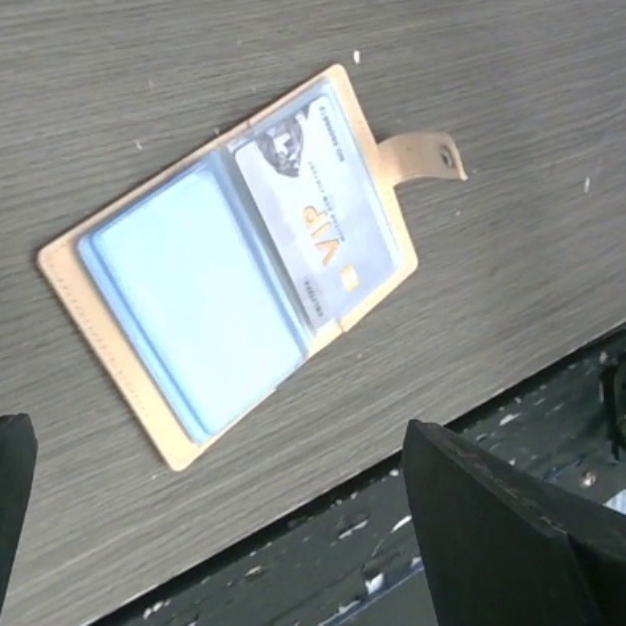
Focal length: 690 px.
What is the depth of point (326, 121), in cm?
29.1
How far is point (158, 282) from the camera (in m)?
0.263
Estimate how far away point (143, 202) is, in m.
0.256
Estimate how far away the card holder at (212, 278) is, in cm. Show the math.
Physical size ≈ 17.0 cm
Edge pixels: (104, 364), (446, 136)
Apparent size = √((446 - 104)² + (364 - 136)²) = 411 px
Distance from the camera = focal length × physical size / apparent size = 690 × 17.0 / 411 = 28.5 cm
